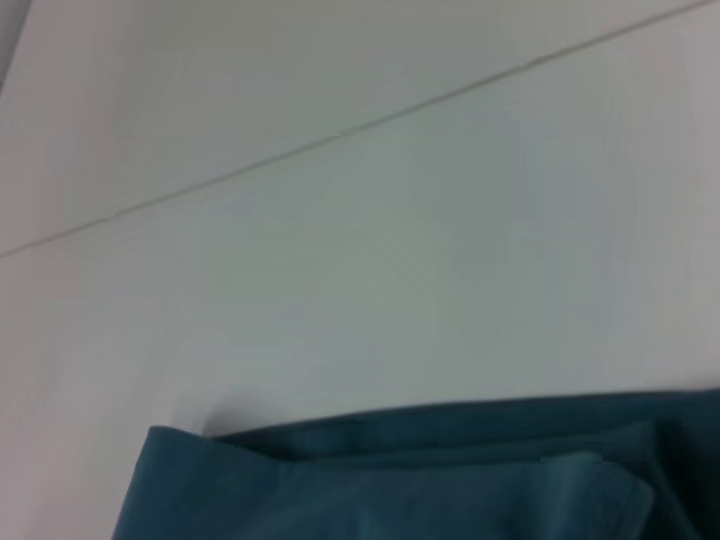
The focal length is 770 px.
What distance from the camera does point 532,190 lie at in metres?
0.311

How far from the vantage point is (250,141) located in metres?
0.462

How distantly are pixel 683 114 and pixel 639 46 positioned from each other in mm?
40

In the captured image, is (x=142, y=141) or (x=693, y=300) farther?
(x=142, y=141)

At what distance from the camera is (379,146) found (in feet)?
1.255

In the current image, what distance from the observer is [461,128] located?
350 mm

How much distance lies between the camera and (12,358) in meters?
0.557

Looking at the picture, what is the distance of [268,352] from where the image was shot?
0.374 metres

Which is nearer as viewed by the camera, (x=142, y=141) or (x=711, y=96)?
(x=711, y=96)

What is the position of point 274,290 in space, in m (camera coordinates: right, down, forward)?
(-0.043, 0.010, 0.391)

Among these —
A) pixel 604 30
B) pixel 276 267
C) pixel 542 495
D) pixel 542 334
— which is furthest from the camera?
pixel 276 267

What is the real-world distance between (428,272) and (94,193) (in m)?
0.338

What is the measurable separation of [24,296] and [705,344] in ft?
1.620

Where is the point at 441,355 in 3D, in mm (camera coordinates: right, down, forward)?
(32, 34, 306)

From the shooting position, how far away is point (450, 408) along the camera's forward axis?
0.293 m

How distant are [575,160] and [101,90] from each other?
0.457 meters

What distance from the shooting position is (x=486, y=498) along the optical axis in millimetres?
260

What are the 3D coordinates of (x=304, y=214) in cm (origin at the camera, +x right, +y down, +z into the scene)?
(-2.9, -2.8, 40.0)

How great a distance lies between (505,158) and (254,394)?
6.28 inches

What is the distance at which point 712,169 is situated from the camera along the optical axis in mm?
265

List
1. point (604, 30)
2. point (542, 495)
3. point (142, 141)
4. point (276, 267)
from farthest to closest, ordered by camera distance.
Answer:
point (142, 141) > point (276, 267) > point (604, 30) > point (542, 495)

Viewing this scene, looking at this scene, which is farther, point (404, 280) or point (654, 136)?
point (404, 280)

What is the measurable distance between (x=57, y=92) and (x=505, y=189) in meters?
0.521
